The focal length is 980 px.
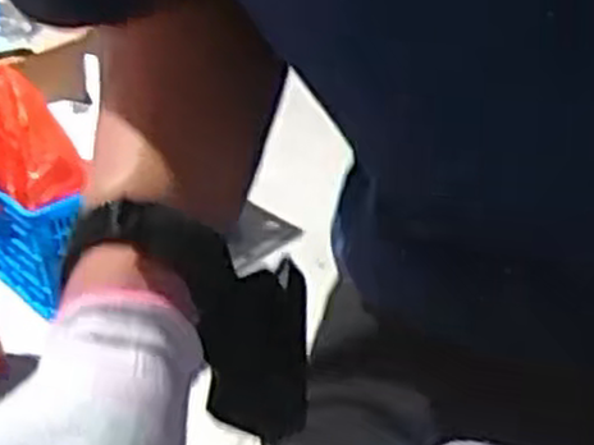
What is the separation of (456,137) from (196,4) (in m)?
0.13

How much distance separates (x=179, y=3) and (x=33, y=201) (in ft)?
5.02

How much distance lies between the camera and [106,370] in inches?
11.62

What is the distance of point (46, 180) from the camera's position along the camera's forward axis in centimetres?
188.3

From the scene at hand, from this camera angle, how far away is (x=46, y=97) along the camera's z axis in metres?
1.92

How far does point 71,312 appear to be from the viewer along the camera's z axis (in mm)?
322

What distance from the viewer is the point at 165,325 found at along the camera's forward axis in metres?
0.31

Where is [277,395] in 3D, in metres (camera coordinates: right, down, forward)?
(-0.007, 0.064, 0.362)

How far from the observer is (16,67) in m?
1.90

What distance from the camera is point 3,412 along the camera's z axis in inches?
68.82

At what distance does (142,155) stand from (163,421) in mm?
105

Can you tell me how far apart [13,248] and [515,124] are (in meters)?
1.68

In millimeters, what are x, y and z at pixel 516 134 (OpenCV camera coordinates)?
(78, -31, 345)

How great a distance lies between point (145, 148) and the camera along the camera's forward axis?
35.1 centimetres

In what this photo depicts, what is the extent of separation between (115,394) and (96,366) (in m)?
0.02

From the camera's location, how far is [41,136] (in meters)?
1.86

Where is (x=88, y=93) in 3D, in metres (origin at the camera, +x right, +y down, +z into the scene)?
(-0.422, -0.261, 2.010)
